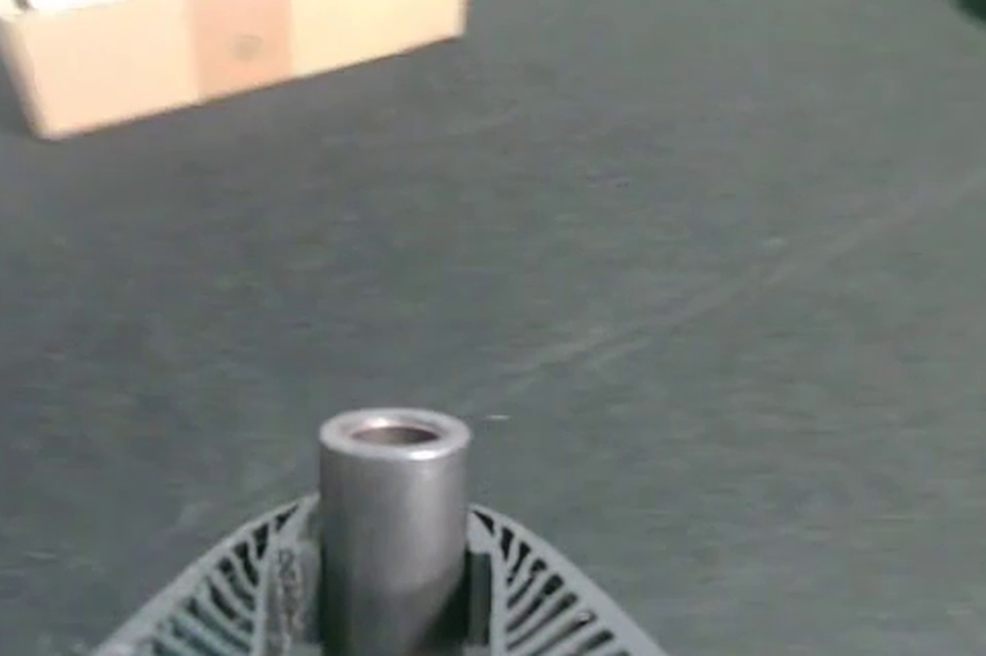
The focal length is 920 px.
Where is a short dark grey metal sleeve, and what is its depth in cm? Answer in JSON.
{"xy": [390, 477], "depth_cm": 11.4}
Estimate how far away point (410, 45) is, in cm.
41.3
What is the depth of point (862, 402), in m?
0.287
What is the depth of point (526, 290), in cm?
31.6
